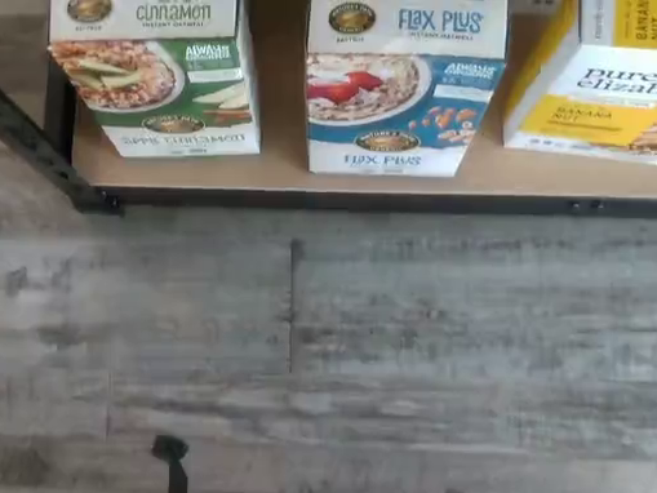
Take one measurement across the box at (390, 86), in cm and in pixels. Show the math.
True size ~ 12.2 cm
Edge pixels: (307, 86), (495, 86)
Size in pixels = 495 - 307 = 188 px
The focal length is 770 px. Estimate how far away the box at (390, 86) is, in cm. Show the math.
Depth = focal length * true size / size in pixels = 770 * 12.2 / 188 = 50.0 cm
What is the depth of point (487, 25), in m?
0.485
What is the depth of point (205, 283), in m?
0.771
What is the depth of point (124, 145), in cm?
66.7
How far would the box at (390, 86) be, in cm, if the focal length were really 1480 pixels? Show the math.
Depth = focal length * true size / size in pixels = 1480 * 12.2 / 188 = 96.0 cm
